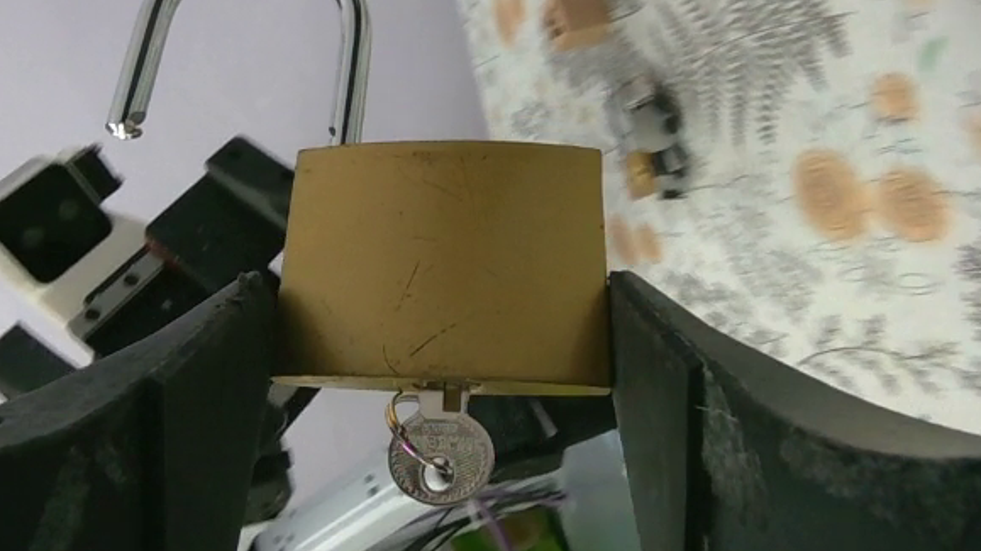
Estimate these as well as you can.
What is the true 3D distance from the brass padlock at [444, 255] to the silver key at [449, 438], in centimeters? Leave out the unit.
3.2
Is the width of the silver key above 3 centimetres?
No
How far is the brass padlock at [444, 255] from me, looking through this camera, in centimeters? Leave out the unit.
12.9
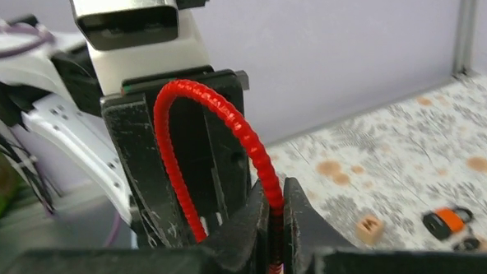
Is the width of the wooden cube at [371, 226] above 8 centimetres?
No
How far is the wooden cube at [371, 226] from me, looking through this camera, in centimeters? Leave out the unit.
52.3
